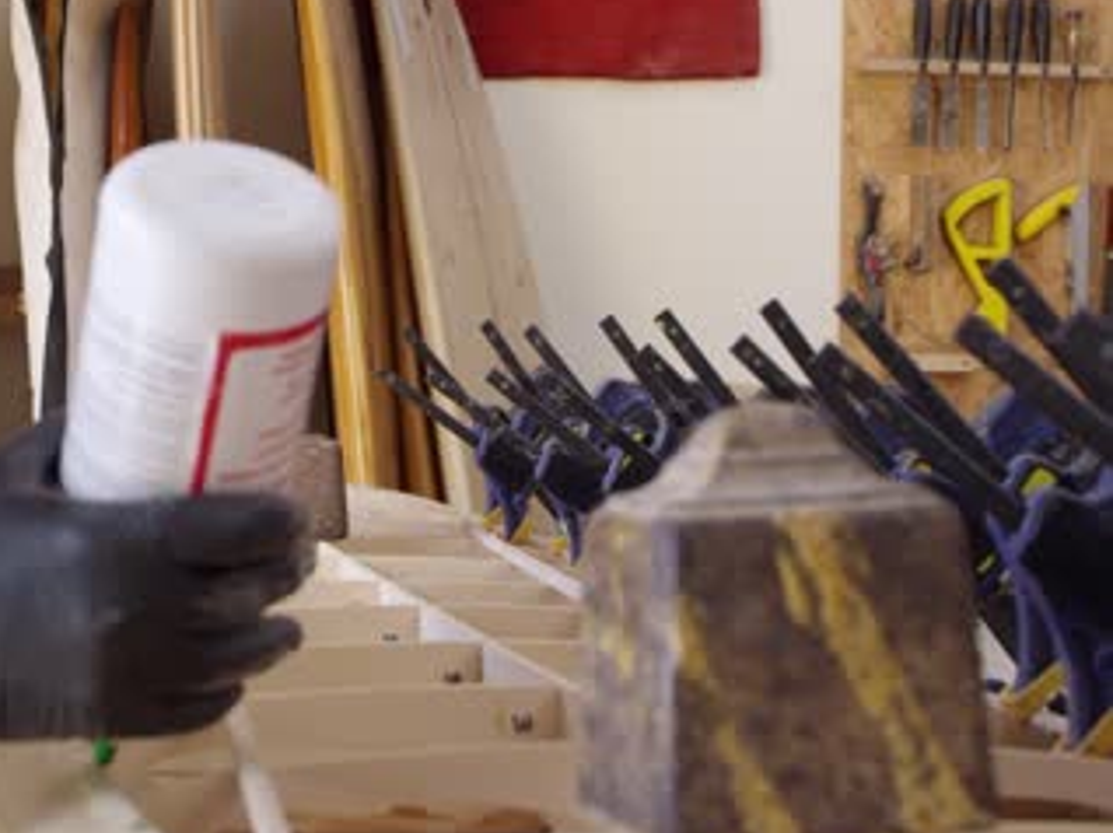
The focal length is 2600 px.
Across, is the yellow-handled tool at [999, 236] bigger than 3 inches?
Yes
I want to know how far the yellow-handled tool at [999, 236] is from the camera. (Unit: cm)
403.9 centimeters
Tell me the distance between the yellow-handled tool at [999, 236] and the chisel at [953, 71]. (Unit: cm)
26.5 centimeters
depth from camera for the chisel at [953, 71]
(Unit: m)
4.038 meters
